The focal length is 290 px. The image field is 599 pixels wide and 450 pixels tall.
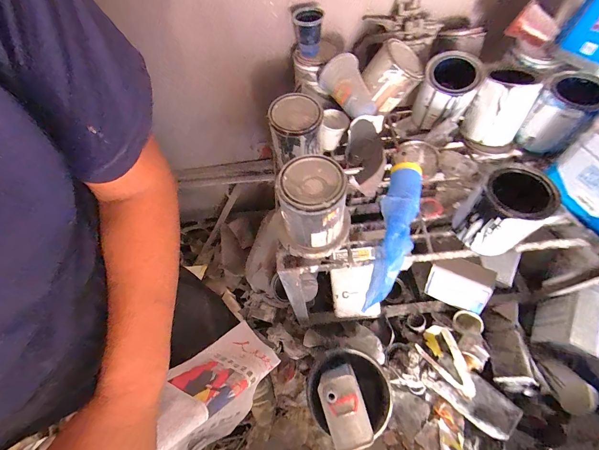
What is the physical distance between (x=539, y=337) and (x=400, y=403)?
0.531m

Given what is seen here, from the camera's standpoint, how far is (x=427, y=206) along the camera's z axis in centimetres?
56.8

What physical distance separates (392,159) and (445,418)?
0.970 m

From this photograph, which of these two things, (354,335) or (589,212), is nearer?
(589,212)

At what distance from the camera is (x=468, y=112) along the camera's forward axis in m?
0.613

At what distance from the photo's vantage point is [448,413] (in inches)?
39.99

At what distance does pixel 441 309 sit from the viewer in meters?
1.090

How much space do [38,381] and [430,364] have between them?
105.3 centimetres

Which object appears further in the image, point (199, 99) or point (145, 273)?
point (199, 99)

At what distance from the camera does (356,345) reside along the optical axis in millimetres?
1008

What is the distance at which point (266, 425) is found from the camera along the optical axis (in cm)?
107.3

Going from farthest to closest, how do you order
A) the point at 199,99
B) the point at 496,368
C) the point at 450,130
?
the point at 496,368 > the point at 199,99 > the point at 450,130

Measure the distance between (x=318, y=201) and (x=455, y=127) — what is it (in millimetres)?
431

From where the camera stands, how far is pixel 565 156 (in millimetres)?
540

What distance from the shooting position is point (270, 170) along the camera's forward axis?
97.6cm

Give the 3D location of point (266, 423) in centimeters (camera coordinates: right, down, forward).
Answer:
(-12.6, 74.6, 107.5)

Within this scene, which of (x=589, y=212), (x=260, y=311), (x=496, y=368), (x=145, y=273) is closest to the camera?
(x=145, y=273)

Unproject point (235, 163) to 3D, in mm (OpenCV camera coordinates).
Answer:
(-210, -201, 932)

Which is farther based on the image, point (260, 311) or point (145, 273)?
point (260, 311)

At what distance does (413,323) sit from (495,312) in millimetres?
309

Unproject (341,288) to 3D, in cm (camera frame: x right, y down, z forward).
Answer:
(15.1, 23.2, 103.7)

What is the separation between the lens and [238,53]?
2.277ft

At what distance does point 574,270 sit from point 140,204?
4.532 feet
